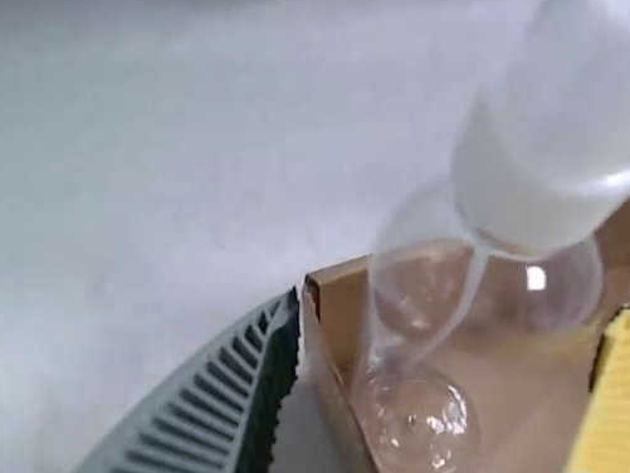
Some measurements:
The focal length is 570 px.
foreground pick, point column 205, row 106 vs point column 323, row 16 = point column 205, row 106
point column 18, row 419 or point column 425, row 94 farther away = point column 425, row 94
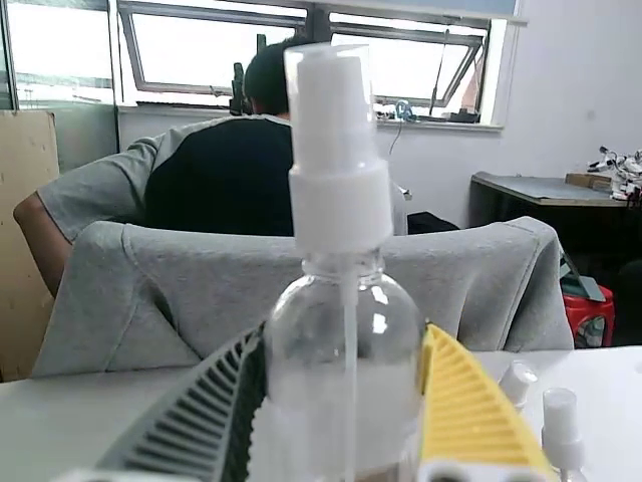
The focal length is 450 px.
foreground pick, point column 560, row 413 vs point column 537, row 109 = point column 560, row 413
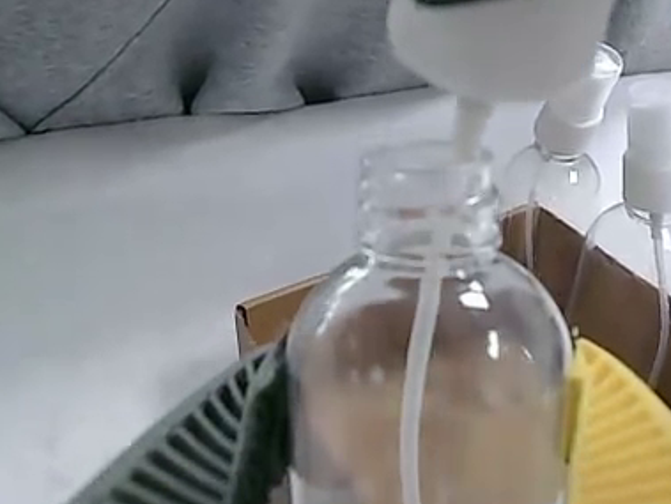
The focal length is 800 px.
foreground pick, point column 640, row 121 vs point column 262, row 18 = point column 640, row 121
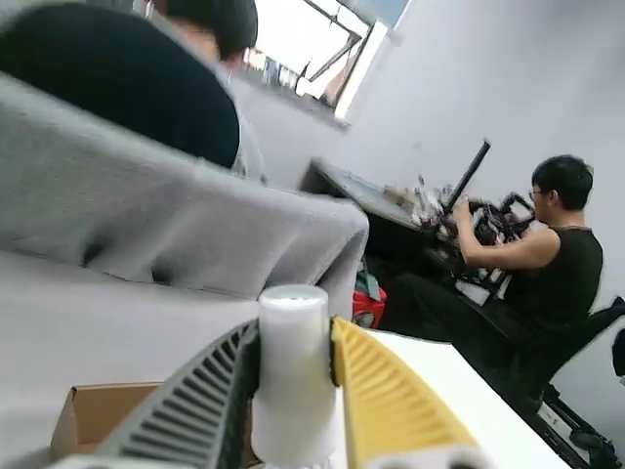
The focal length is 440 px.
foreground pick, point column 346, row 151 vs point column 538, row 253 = point column 538, row 253
